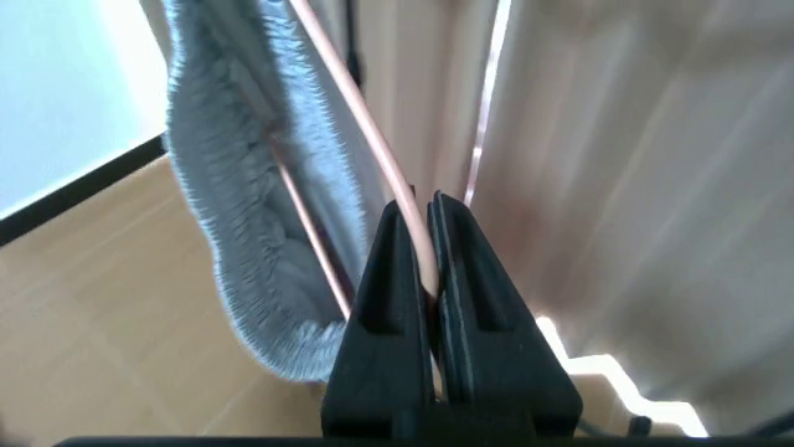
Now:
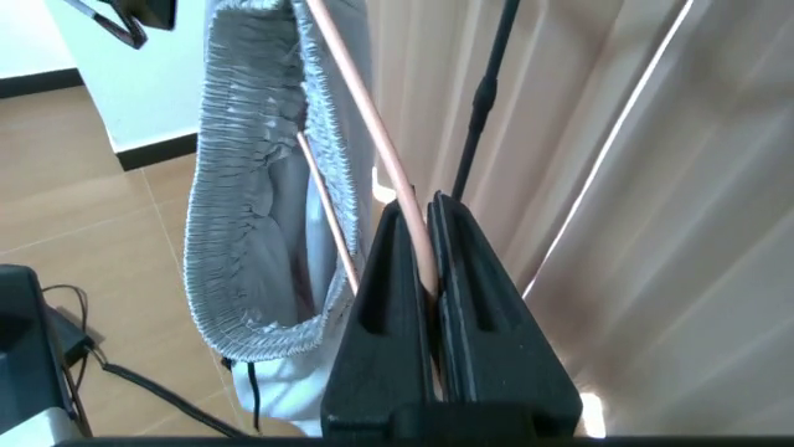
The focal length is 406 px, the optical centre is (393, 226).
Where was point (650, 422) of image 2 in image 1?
[598, 327]
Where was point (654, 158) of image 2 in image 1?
[532, 91]
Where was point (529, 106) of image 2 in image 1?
[404, 69]
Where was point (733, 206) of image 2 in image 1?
[611, 118]
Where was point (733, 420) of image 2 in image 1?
[661, 303]
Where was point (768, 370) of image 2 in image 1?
[676, 253]
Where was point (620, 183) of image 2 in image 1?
[510, 122]
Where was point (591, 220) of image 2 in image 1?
[495, 164]
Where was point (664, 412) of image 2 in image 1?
[606, 315]
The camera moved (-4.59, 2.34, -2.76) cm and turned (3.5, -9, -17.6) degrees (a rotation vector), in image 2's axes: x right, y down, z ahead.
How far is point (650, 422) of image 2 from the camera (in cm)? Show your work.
In image 1: (598, 327)
Lens distortion: small
Corrected for the turn = (598, 327) rotated by (-3.5, 9, 17.6) degrees = (640, 439)
Disparity in y = 439 - 422 = 17 px
Pixels from centre = 439 - 226 = 213 px
Depth = (focal length * move down - pixels from centre * move ahead) / disparity = (406 * 2.34 - 213 * (-2.76)) / 17 = (950.04 - (-587.88)) / 17 = 1537.92 / 17 = 90.5 cm
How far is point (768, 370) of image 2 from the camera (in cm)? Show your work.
In image 1: (676, 253)
Lens distortion: small
Corrected for the turn = (676, 253) rotated by (-3.5, 9, 17.6) degrees = (757, 391)
Disparity in y = 391 - 370 = 21 px
Pixels from centre = 391 - 226 = 165 px
Depth = (focal length * move down - pixels from centre * move ahead) / disparity = (406 * 2.34 - 165 * (-2.76)) / 21 = (950.04 - (-455.4)) / 21 = 1405.44 / 21 = 66.9 cm
